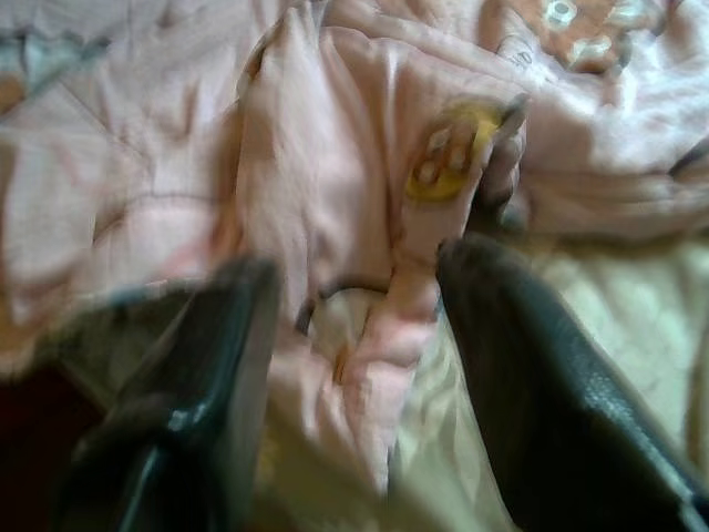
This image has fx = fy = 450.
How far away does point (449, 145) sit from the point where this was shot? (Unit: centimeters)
27.0
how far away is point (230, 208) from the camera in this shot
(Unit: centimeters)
29.7
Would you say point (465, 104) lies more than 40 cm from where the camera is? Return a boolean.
False
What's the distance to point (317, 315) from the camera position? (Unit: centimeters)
28.7
